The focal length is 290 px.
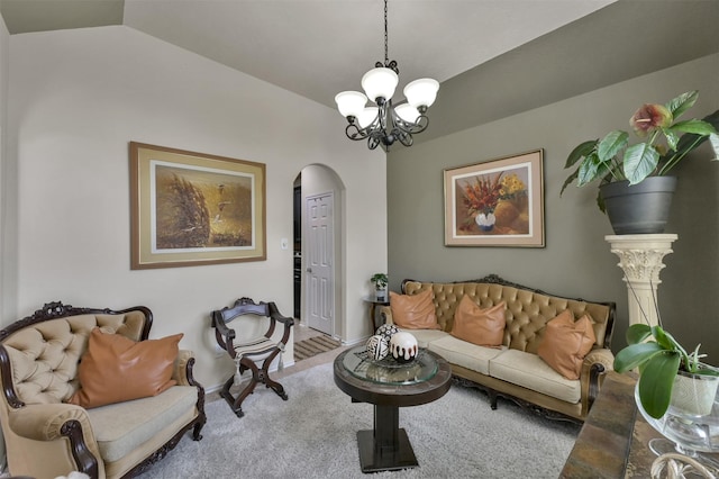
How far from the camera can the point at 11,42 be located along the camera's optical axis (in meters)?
2.04

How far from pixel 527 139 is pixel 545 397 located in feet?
8.03

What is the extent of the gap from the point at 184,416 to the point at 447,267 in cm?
310

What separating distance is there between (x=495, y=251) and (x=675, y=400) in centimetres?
270

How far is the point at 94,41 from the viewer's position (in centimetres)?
232

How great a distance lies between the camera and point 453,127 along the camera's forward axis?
12.0 feet

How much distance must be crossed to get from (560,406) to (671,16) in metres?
2.88

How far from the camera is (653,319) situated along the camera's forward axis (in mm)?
2061

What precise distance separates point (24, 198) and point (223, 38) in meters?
1.95

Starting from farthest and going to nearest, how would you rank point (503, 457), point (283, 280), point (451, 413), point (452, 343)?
1. point (283, 280)
2. point (452, 343)
3. point (451, 413)
4. point (503, 457)

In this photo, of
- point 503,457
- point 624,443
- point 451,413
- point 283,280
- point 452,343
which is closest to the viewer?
point 624,443

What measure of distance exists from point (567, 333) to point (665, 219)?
3.36 ft

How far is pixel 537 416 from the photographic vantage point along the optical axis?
8.00 feet

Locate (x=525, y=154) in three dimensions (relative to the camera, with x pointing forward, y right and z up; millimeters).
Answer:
(3107, 1755, 898)

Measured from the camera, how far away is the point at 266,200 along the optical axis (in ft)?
10.9

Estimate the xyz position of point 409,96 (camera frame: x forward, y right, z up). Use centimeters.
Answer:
(200, 34, 98)

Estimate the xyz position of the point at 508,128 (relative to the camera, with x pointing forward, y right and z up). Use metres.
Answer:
(3.24, 1.65, 1.22)

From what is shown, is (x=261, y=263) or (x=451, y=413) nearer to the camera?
(x=451, y=413)

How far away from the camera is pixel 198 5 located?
223 centimetres

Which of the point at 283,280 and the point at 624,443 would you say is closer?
the point at 624,443

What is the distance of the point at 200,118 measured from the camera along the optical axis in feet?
9.37

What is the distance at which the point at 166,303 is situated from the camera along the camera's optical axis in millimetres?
2641

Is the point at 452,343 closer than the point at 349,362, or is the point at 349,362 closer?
the point at 349,362
